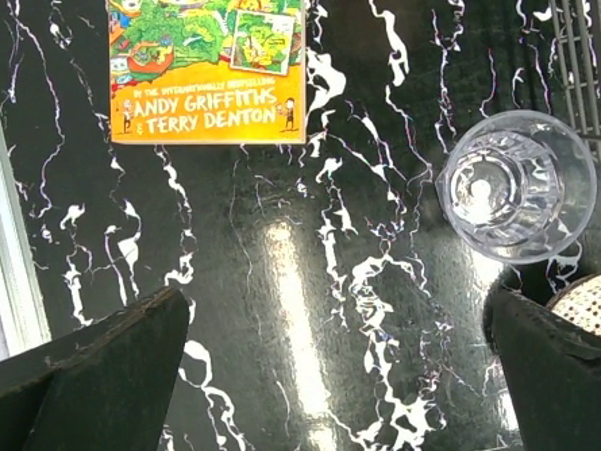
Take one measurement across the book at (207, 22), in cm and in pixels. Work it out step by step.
Real size ≈ 13.0 cm
Endpoints: (108, 22), (303, 22)
Apparent size = 303 - 108 = 195 px
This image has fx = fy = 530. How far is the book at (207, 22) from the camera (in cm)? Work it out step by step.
Distance from the camera = focal length · real size / apparent size = 530 · 13.0 / 195 = 35.3 cm
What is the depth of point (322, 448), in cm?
39.2
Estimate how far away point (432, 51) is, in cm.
36.9
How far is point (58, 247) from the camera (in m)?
0.384
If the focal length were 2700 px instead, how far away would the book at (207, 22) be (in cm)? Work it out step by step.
Distance from the camera = focal length · real size / apparent size = 2700 · 13.0 / 195 = 180.0 cm
